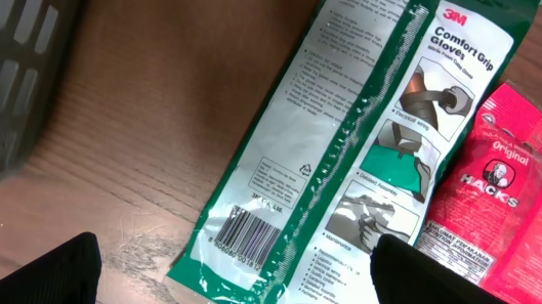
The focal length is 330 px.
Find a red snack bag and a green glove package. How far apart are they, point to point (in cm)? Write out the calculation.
Red snack bag: at (490, 236), depth ≈ 21.0 cm
Green glove package: at (421, 22), depth ≈ 22.7 cm
Gap across the image ≈ 14.7 cm
Depth gap = 22.7 - 21.0 = 1.7 cm
Straight-line distance = √(gap across the image² + depth gap²) = √(14.7² + 1.7²) = 14.8 cm
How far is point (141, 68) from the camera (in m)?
0.238
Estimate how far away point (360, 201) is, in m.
0.224
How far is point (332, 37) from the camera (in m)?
0.231
